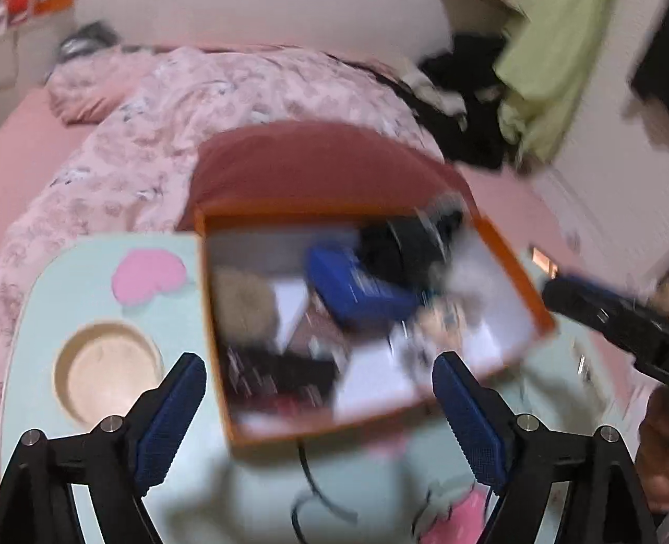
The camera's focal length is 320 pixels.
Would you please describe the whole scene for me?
A pale green table stands in front of a bed with pink bedding and a dark reddish cushion. On the table are a box with an orange rim holding assorted items, a round shallow dish and some pink objects. Dark and light green fabrics lie or hang near the wall at the back, and part of a hand and a black device show at the right edge.
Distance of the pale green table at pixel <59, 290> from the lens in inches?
About 7.1 inches from the camera.
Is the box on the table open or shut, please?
Open at the top.
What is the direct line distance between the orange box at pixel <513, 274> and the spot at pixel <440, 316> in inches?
Just about 3.9 inches.
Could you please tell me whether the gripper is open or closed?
The gripper is open, with a wide gap between its two jaws.
